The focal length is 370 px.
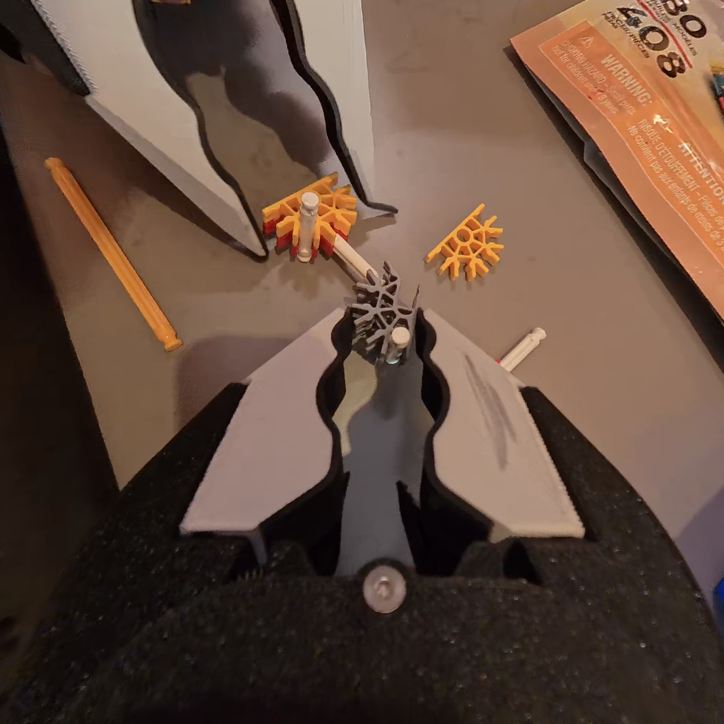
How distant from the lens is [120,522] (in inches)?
2.64

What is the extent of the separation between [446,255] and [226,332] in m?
0.098

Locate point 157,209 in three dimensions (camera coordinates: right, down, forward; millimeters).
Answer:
(-81, -62, 155)

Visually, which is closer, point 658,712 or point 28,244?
point 658,712

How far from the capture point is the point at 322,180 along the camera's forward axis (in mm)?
148

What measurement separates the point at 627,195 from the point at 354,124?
0.137 meters

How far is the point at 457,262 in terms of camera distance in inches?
6.16

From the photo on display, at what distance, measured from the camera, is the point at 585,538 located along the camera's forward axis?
61mm

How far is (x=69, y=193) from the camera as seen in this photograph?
0.147 meters

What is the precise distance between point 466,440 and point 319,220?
10.2 centimetres

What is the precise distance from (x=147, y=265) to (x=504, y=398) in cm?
14.1

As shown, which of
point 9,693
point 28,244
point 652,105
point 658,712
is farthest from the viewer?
point 652,105

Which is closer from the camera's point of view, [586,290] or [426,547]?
[426,547]

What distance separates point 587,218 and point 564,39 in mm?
93

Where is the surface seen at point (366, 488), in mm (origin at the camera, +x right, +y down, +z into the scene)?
(3, 49, 146)

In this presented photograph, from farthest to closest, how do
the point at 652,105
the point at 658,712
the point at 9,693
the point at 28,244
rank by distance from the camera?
1. the point at 652,105
2. the point at 28,244
3. the point at 9,693
4. the point at 658,712

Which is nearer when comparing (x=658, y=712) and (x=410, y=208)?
(x=658, y=712)

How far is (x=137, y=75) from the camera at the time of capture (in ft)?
0.343

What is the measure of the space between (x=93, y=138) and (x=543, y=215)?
197 mm

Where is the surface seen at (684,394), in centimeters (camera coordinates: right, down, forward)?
(15.1, 1.5, 16.3)

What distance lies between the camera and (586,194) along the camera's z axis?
0.174 m

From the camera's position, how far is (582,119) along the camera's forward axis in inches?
6.58

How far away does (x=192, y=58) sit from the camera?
16.5 cm
